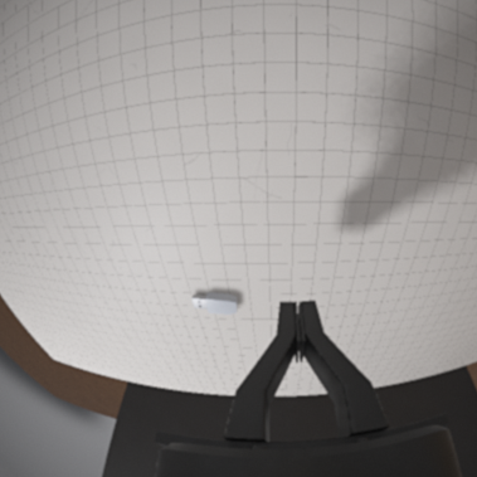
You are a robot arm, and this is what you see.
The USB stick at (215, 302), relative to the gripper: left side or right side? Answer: Left for the USB stick at (215, 302).
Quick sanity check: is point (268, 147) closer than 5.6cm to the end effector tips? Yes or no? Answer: No.
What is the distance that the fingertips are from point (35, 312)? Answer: 35.4cm.
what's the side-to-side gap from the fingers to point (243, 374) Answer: Around 5.0cm to the left.
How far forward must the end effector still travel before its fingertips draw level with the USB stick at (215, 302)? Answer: Approx. 3.9cm.
